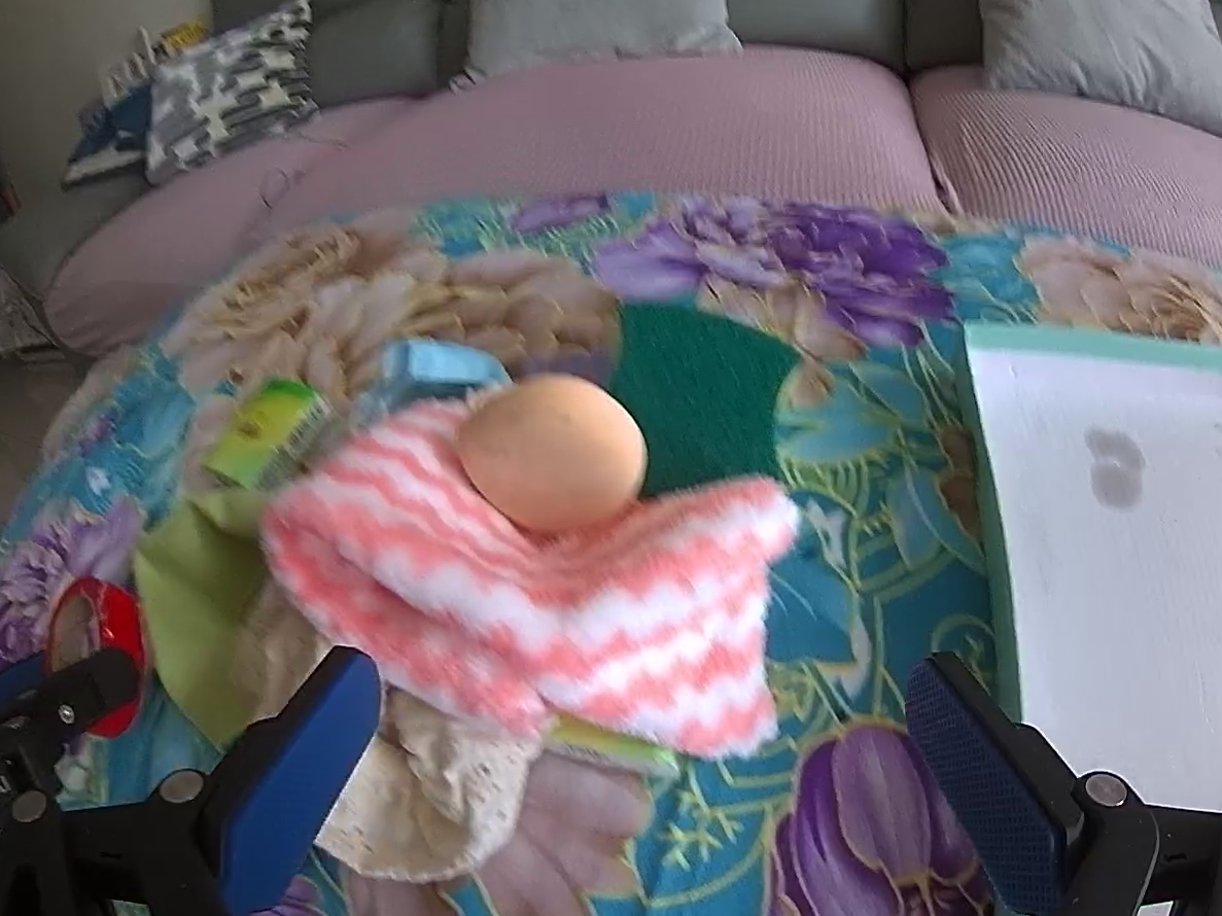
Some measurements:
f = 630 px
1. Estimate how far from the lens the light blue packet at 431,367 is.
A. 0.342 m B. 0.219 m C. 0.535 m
B.
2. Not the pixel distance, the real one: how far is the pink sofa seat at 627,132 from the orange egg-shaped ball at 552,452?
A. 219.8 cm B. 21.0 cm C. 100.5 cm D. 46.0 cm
D.
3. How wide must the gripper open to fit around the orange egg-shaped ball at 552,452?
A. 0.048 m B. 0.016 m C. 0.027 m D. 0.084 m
A.
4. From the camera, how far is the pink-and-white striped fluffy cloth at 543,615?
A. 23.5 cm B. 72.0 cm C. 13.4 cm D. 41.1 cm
C.
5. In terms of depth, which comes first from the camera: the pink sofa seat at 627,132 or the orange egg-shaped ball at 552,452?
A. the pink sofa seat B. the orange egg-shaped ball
B.
